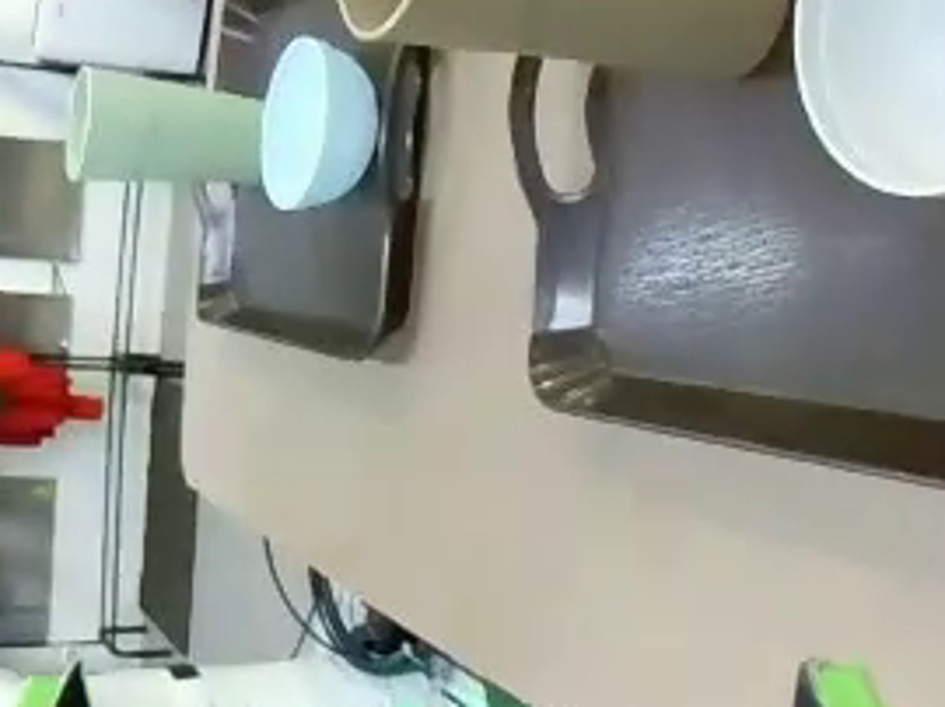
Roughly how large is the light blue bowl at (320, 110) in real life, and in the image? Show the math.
Physical size ≈ 10.3 cm
Edges: (318, 40), (318, 204)
Apparent size = 204 - 40 = 164 px
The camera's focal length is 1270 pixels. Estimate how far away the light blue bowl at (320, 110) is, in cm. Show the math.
Distance from the camera = focal length · physical size / apparent size = 1270 · 10.3 / 164 = 79.8 cm
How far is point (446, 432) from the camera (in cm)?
72.4
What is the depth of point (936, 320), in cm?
40.4
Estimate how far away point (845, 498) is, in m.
0.44
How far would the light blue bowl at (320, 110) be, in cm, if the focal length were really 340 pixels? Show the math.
Distance from the camera = focal length · physical size / apparent size = 340 · 10.3 / 164 = 21.4 cm
